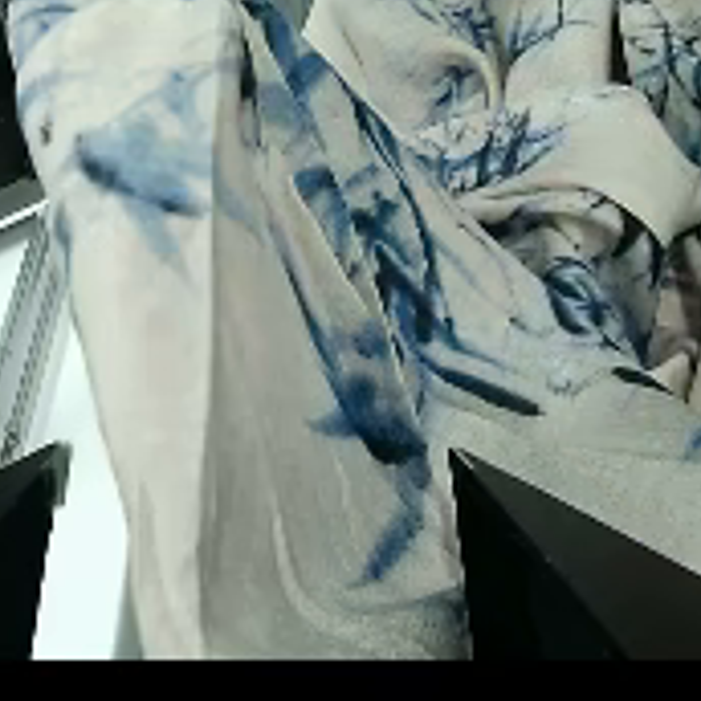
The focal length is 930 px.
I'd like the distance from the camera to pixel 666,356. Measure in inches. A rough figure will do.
13 in
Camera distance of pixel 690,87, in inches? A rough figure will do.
15 in
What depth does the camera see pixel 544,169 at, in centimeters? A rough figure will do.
36 cm
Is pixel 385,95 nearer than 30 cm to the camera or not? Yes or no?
no
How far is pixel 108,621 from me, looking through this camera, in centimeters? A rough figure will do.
37 cm
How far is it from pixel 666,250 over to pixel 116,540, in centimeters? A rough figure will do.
25 cm
